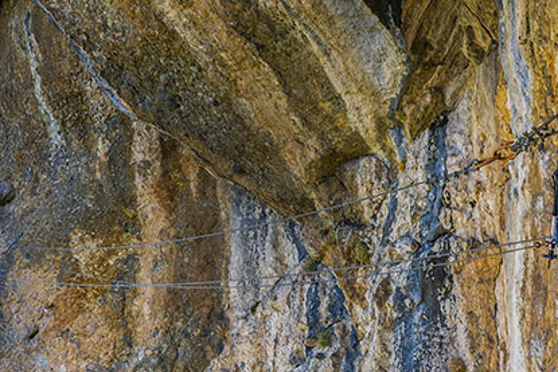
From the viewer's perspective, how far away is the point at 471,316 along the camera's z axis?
7.32 metres

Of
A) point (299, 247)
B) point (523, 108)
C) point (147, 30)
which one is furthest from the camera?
point (299, 247)

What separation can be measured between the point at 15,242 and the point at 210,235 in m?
2.35

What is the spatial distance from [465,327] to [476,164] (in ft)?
4.53

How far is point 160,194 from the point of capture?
10224 mm

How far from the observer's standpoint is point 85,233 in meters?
10.3

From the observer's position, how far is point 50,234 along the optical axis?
10.4 meters

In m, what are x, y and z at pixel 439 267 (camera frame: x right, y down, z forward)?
(1.32, 0.68, 7.59)

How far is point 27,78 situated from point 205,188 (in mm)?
2433

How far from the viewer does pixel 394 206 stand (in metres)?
8.01

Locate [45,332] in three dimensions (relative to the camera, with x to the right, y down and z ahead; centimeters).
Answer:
(-266, 167, 1037)

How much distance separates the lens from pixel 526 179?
21.7 feet

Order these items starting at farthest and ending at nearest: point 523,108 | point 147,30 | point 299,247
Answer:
1. point 299,247
2. point 147,30
3. point 523,108

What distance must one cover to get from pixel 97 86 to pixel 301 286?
10.9ft

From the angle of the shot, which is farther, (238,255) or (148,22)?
(238,255)

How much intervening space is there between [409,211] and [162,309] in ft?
11.7

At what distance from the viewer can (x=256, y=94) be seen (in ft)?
26.1

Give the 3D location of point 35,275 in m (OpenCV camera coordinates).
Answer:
(-2.76, 1.02, 10.38)

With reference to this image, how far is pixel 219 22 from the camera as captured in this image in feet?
24.5

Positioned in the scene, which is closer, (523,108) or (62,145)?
(523,108)

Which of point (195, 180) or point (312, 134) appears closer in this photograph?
point (312, 134)

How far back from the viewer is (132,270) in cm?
1034

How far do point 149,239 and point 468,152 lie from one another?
165 inches
